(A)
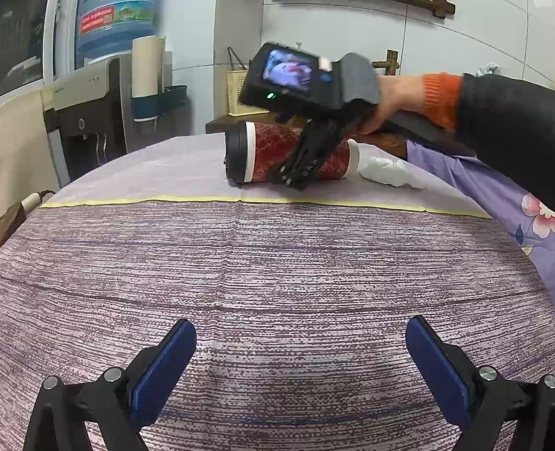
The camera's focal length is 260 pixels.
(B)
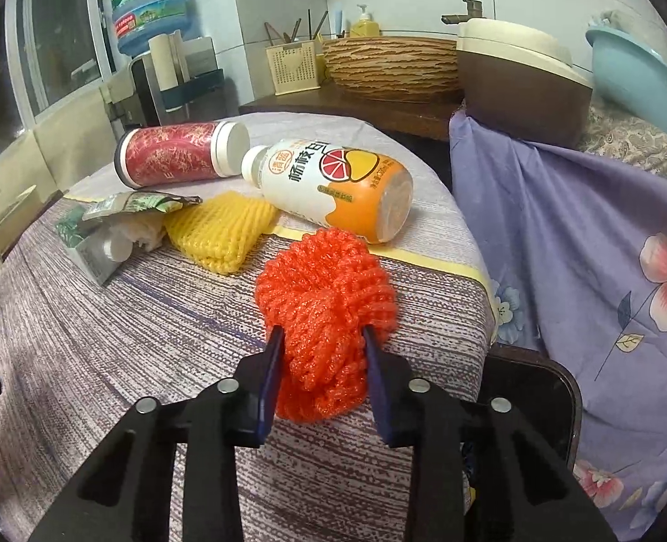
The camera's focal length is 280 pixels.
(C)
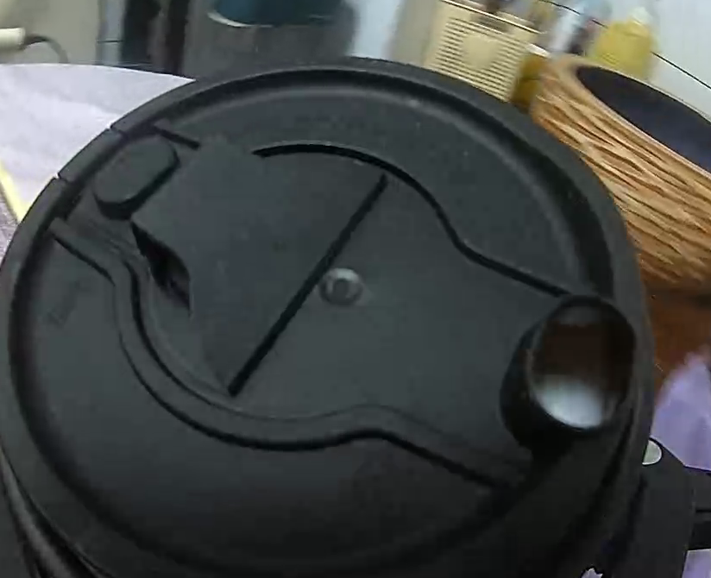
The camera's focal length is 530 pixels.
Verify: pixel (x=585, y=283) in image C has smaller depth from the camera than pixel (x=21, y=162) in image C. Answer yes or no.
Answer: yes
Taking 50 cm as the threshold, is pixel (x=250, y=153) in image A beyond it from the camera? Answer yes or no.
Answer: no
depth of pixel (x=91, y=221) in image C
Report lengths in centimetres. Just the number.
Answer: 7.4
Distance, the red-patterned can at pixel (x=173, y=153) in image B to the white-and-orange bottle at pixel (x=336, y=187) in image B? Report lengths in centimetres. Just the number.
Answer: 21.3
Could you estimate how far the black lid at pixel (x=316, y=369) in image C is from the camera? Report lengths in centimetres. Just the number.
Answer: 6.3
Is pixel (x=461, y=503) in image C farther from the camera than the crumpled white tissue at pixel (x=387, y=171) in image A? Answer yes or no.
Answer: no
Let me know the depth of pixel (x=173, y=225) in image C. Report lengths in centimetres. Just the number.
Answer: 7.0
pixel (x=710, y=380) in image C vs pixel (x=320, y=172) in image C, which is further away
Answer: pixel (x=710, y=380) in image C
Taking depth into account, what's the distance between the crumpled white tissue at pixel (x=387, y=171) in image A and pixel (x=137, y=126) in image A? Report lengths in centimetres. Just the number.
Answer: 63.3
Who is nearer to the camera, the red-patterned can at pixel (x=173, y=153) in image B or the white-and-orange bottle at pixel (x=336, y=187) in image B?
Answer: white-and-orange bottle
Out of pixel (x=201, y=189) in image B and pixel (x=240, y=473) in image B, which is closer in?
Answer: pixel (x=240, y=473) in image B
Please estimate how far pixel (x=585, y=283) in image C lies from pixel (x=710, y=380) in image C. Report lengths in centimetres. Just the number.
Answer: 43.9
